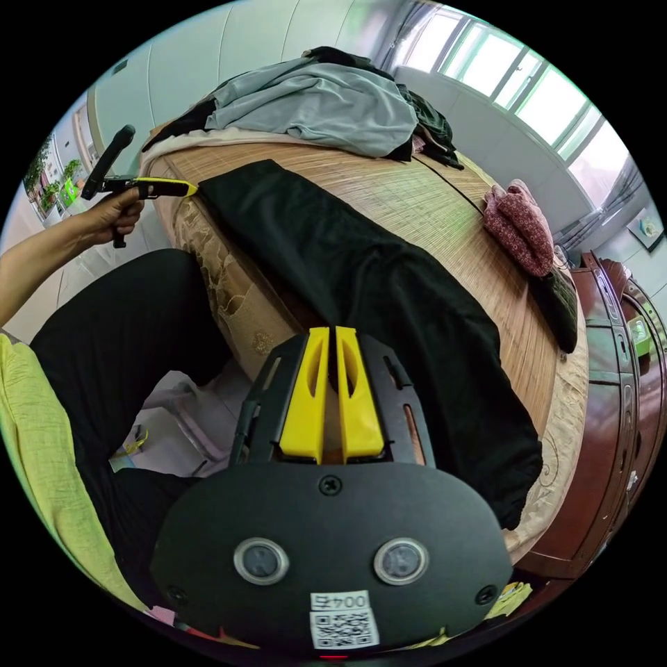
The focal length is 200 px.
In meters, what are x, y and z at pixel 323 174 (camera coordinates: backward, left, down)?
(-0.460, 0.020, -0.488)

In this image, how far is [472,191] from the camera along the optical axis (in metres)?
0.714

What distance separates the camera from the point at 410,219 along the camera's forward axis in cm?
46.8

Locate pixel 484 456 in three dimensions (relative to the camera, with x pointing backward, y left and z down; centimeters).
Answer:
(-28.2, -32.1, 24.5)

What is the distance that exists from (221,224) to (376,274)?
13.07 inches

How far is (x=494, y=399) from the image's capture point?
32.7 centimetres

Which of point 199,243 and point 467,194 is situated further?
point 467,194

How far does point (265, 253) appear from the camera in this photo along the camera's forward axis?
0.297 meters

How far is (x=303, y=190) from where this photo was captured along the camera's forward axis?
39.5 centimetres

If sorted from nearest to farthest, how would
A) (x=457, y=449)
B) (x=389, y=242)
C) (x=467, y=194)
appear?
1. (x=457, y=449)
2. (x=389, y=242)
3. (x=467, y=194)

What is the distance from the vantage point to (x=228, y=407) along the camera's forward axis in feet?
2.688

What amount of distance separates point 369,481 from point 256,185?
54.7cm

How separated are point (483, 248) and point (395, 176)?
0.418 m

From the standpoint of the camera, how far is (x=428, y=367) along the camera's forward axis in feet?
1.021

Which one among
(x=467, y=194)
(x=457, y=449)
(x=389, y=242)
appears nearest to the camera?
(x=457, y=449)

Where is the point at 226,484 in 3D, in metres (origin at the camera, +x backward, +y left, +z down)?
(-0.044, 0.031, 0.044)

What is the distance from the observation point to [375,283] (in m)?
0.345

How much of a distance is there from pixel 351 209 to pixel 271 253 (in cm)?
24.8

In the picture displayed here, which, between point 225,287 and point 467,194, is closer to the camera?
point 225,287

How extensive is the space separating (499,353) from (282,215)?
57.7 centimetres

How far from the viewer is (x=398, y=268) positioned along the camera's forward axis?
1.204ft

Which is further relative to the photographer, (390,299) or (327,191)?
(327,191)

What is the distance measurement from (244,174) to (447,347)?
24.75 inches
